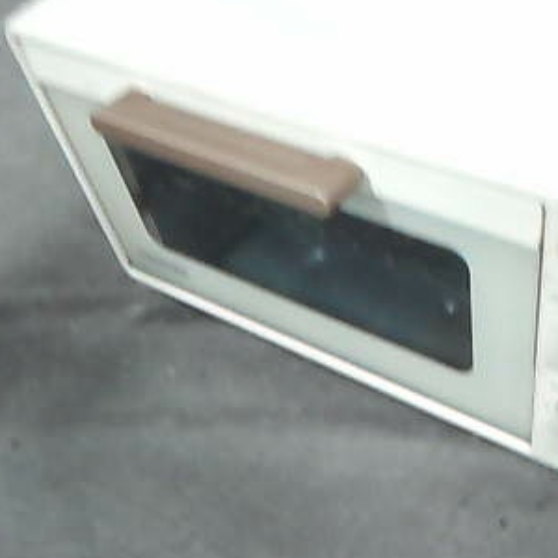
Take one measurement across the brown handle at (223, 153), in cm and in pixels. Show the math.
Physical size ≈ 2.5 cm
Endpoints: (215, 180), (233, 127)
Apparent size = √((233 − 215)² + (180 − 127)²) = 56 px
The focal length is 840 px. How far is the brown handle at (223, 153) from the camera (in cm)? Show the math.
Depth = focal length × physical size ÷ apparent size = 840 × 2.5 ÷ 56 = 37.5 cm
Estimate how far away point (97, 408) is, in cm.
53.9
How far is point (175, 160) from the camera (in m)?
0.39
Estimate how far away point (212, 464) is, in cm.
50.1
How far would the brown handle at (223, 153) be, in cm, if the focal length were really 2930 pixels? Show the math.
Depth = focal length × physical size ÷ apparent size = 2930 × 2.5 ÷ 56 = 130.8 cm
